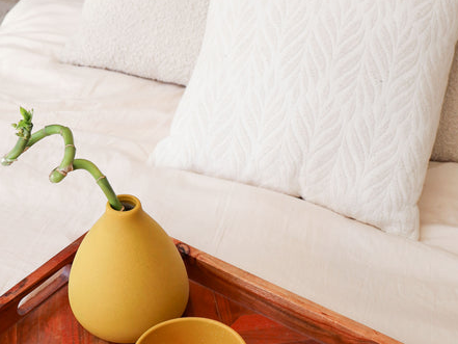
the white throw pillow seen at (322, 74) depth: 55.3 in
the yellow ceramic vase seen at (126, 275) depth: 44.0 in
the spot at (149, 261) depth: 44.3 in
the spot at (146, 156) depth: 60.5 in
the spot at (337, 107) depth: 55.0 in
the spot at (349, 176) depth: 55.1 in
